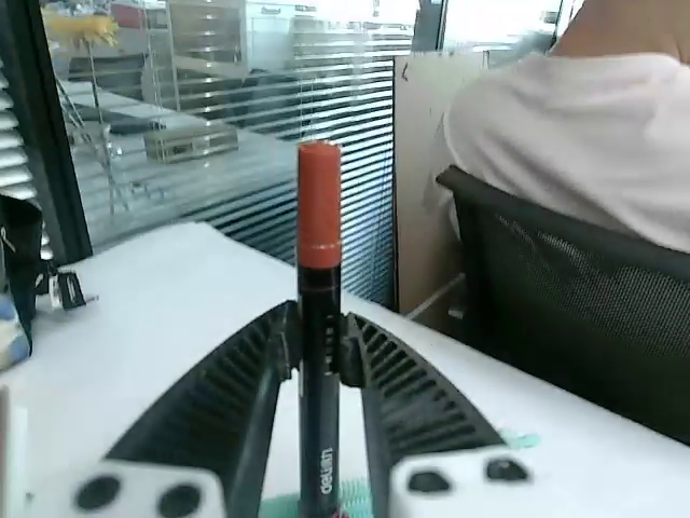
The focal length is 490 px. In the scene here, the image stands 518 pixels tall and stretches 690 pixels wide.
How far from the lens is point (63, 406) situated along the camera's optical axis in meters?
0.475

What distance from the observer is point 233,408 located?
97 mm

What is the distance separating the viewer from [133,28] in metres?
0.717

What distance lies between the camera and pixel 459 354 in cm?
55.0

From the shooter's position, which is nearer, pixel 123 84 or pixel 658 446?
pixel 658 446

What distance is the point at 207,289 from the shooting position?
2.211 feet

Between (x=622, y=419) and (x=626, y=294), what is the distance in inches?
4.66

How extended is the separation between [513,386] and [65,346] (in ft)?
1.619

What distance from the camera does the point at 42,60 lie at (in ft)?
2.015

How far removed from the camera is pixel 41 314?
24.15 inches

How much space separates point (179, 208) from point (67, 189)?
0.201m

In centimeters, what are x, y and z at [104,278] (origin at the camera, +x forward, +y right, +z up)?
(69.8, -33.3, -3.9)

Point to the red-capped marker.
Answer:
[318,205]

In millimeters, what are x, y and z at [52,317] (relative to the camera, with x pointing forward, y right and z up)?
(608, -354, -82)

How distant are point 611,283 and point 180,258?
581 mm

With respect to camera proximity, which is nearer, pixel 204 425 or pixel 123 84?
pixel 204 425

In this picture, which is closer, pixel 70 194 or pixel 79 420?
pixel 79 420

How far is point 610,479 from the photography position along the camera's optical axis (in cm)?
40.7
